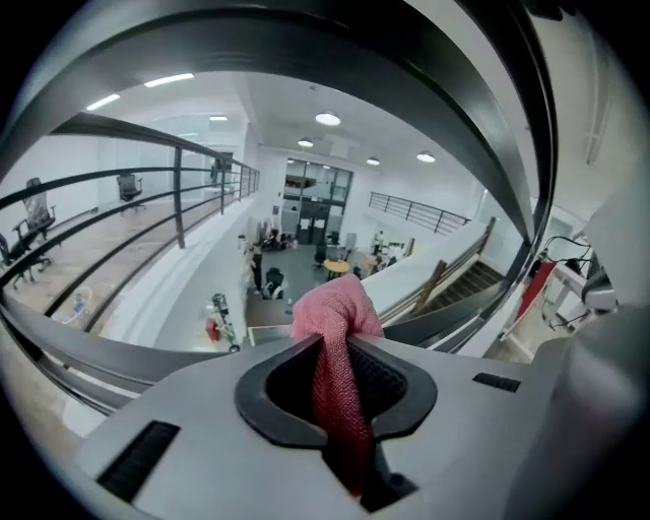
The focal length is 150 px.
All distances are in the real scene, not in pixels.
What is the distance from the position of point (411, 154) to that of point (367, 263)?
5003 mm

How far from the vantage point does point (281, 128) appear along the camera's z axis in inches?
204.40

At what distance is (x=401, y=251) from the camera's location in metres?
10.447

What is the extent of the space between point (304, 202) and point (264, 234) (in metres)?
2.570

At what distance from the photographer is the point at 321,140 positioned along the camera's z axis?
16.977 ft

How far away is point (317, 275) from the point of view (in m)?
6.193

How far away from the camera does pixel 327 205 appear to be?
8.162m

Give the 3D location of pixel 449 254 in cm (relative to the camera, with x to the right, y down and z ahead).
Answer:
(258.2, -10.2, 288.7)

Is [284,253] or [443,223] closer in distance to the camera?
[443,223]

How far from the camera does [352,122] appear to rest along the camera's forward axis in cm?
439.4

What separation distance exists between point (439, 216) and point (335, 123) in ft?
14.695

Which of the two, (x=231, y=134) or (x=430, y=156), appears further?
(x=231, y=134)

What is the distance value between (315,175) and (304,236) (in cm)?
330.0

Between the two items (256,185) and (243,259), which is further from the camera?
(256,185)

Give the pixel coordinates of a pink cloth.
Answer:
[331,323]

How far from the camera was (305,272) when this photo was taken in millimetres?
6186

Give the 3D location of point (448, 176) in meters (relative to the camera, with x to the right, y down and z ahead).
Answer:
(4.137, -2.935, 4.273)

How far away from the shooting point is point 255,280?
4319 millimetres
